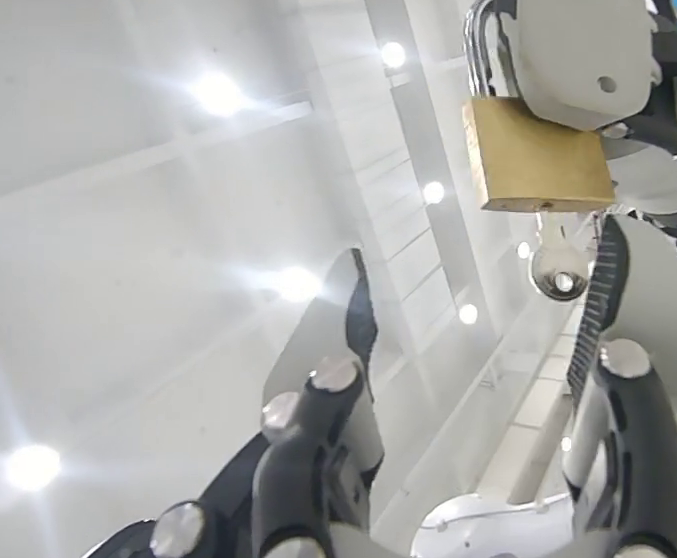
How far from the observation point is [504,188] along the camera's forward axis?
0.124 metres

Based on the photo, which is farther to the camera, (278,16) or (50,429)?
(278,16)

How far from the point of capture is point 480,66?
0.135 metres

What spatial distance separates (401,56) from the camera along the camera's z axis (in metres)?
4.242

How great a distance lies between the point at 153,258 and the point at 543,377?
4.162 meters

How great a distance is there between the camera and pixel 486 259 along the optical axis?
4.892m

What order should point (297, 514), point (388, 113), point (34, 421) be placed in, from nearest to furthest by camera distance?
point (297, 514), point (34, 421), point (388, 113)

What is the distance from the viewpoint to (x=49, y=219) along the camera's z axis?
2.698 meters

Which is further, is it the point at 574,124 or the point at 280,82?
the point at 280,82

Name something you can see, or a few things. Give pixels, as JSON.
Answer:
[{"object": "small shiny metal key", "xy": [553, 262]}]

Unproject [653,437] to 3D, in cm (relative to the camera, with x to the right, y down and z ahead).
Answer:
(4.8, 2.5, 6.5)

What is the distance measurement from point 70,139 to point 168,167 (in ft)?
1.623

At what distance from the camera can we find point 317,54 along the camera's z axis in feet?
11.784

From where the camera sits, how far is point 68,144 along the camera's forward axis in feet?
8.987

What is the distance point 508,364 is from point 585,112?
5.324 meters

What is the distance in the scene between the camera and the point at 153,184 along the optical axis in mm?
2989

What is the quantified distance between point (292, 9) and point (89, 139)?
169.0 centimetres

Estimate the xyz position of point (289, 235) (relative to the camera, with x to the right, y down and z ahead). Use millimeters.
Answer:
(-303, -314, 3599)
